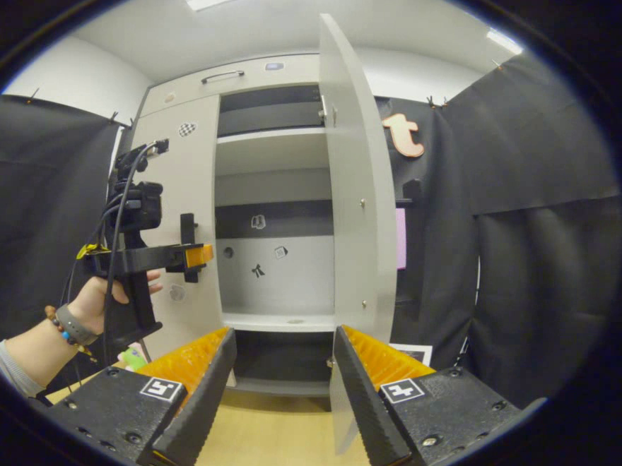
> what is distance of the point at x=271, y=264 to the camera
61.5 cm
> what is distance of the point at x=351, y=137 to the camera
18.4 cm
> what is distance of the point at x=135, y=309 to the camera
17.5 cm
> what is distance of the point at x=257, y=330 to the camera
37.8 cm
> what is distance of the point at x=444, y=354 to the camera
77.1 cm
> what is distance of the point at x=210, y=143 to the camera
37.6 cm
